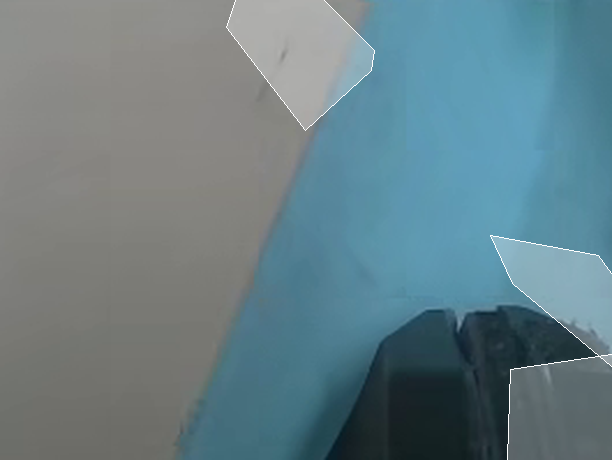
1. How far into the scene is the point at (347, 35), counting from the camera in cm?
13 centimetres
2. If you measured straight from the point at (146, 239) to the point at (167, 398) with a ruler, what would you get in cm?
2 centimetres
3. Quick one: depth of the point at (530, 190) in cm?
11 centimetres
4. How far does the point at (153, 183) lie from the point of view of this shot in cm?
12 centimetres
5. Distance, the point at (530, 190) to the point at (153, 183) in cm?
5 centimetres
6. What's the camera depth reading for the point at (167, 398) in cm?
10 centimetres
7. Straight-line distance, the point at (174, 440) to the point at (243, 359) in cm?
1 centimetre
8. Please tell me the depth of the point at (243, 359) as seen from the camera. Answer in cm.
10 centimetres
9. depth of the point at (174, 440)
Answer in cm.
9 centimetres
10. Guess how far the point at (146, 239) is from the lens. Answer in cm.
11 centimetres
